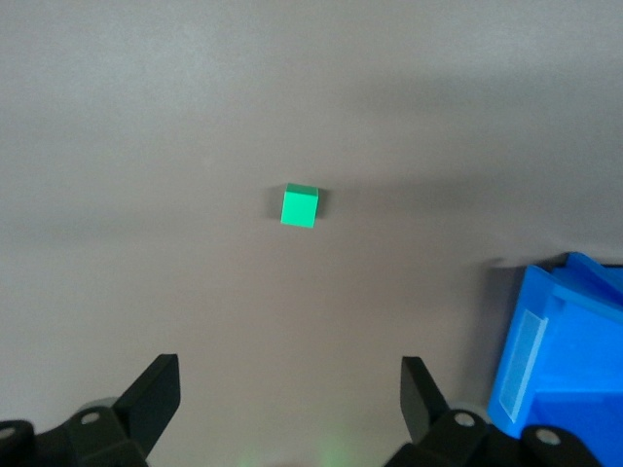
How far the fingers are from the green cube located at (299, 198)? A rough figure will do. About 25 centimeters.
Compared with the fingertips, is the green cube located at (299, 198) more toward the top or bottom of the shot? Top.
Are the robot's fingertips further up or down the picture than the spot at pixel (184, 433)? Up.
